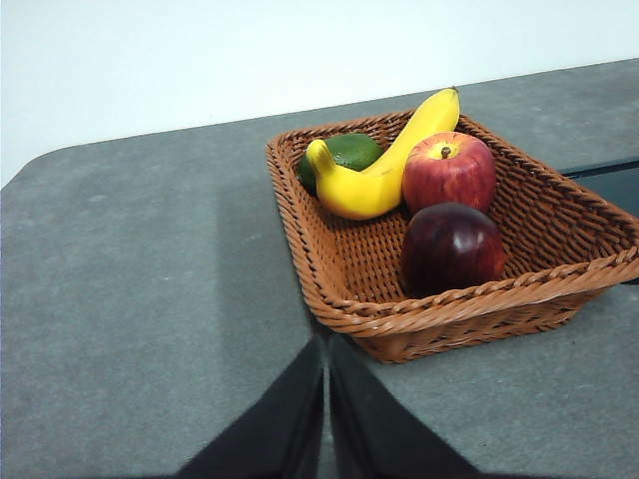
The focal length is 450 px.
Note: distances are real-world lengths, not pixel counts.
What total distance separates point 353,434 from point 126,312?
29.5 centimetres

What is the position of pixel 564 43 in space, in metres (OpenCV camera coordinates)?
(0.396, -0.328, 0.759)

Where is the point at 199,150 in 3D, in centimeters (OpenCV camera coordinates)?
(-17.2, -12.1, 61.3)

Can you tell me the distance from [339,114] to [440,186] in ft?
1.312

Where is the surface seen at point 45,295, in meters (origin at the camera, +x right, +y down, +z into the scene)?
(-0.223, 0.044, 0.361)

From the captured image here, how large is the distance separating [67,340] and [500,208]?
13.04 inches

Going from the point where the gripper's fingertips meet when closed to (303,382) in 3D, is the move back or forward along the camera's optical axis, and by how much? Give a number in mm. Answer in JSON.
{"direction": "back", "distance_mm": 28}

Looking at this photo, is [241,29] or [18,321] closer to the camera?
[18,321]

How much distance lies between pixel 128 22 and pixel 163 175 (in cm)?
23.4

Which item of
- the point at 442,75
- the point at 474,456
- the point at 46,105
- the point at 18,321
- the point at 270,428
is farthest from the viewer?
the point at 442,75

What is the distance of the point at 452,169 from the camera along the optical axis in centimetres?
32.3

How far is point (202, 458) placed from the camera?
0.071 meters

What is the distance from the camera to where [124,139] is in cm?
68.2

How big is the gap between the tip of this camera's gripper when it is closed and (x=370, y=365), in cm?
15.4

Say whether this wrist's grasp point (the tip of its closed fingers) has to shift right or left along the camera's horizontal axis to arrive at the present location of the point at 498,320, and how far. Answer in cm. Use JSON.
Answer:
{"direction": "right", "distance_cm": 9.3}

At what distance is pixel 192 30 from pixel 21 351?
0.492 m

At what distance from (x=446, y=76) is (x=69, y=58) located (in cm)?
56.2

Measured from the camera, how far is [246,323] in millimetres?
310

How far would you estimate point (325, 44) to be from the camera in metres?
0.681

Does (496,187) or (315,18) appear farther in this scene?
(315,18)

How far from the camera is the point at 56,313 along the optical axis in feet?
1.115

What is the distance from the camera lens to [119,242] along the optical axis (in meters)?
0.421

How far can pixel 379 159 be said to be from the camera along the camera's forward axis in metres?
0.399

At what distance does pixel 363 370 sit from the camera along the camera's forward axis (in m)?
0.100

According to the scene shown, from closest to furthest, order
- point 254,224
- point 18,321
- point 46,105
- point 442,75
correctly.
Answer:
point 18,321 → point 254,224 → point 46,105 → point 442,75

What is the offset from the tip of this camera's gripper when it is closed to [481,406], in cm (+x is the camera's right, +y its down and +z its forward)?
(8.0, 5.8, 11.6)

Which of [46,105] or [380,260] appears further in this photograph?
[46,105]
